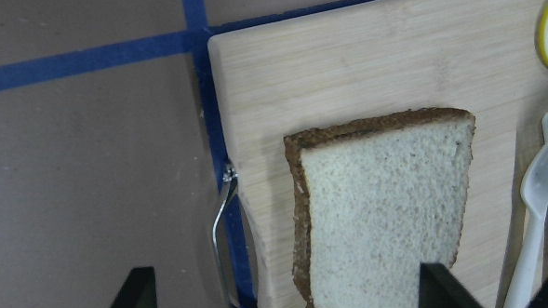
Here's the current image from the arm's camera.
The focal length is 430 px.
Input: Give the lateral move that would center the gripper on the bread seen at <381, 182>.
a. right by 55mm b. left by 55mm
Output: a. right by 55mm
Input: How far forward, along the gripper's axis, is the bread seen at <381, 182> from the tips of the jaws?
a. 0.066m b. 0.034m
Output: a. 0.066m
